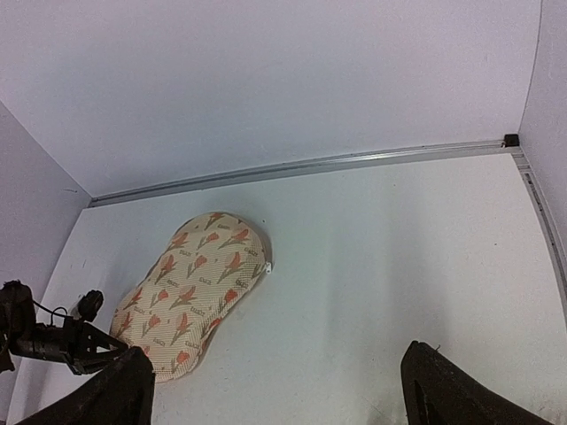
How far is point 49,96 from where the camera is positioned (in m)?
0.543

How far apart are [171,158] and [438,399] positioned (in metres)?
0.695

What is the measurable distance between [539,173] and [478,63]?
212 millimetres

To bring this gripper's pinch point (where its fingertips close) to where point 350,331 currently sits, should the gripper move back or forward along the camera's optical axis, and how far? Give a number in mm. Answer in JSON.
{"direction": "forward", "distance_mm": 278}

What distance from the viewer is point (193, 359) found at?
0.388 metres

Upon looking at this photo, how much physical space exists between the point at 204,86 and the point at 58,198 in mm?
607

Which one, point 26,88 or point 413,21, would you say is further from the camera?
point 26,88

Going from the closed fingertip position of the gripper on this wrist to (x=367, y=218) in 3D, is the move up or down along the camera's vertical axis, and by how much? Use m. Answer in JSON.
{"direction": "up", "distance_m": 0.043}

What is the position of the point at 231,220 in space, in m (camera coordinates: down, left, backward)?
(0.011, 0.075, -0.495)

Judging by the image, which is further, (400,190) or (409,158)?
(409,158)

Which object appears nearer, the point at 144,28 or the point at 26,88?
the point at 144,28

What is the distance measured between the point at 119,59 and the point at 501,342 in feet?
2.470

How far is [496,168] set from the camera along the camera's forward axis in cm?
42.6

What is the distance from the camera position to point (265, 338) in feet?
1.330

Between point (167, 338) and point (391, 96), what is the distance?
521mm

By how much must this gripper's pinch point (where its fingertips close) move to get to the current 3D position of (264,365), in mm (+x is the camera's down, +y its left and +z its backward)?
(157, 18, -288)

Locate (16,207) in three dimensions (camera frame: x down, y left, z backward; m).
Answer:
(-0.016, 0.702, -0.610)

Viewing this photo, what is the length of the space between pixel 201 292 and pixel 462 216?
0.407 meters

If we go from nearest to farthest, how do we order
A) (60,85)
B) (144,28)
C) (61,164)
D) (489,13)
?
(489,13) → (144,28) → (60,85) → (61,164)

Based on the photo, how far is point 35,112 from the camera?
0.585 m

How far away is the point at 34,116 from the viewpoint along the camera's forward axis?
59.9cm

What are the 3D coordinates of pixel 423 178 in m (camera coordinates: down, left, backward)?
(-0.059, -0.246, -0.472)

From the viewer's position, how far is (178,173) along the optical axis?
2.349ft

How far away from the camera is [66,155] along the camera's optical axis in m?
0.714

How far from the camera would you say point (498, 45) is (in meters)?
0.339

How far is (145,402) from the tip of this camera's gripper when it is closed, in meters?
0.051

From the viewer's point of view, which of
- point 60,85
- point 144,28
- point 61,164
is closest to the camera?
point 144,28
